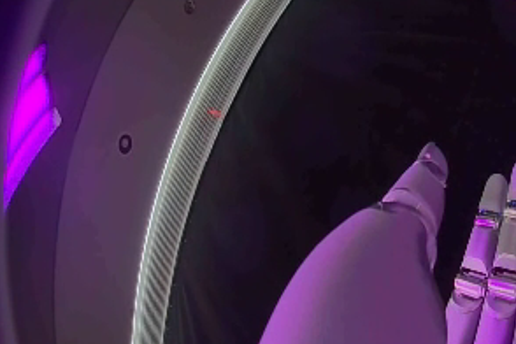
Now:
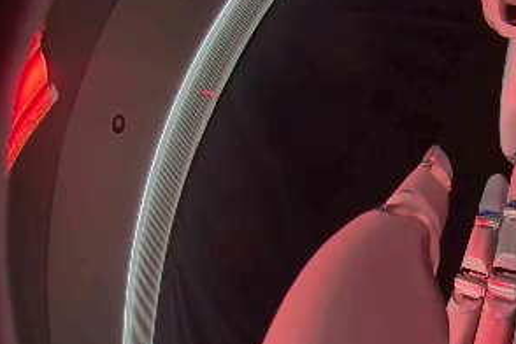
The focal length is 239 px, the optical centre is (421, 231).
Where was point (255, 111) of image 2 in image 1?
[260, 130]
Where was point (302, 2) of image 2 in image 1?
[305, 20]
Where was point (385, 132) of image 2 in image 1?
[392, 150]
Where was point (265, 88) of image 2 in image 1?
[270, 107]
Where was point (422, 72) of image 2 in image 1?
[427, 88]
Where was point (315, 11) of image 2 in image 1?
[318, 28]
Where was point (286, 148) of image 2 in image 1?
[293, 167]
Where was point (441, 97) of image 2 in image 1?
[447, 112]
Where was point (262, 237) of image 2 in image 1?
[270, 257]
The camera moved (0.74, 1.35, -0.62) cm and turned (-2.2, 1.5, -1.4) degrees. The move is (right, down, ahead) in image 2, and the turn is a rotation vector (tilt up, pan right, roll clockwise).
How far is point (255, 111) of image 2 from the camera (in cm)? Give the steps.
Same point in image 1: (260, 130)
Lens distortion: too large to triangulate
Depth ≈ 78.7 cm
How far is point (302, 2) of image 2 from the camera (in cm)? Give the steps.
Same point in image 1: (305, 20)
Lens distortion: too large to triangulate
Depth ≈ 85.1 cm
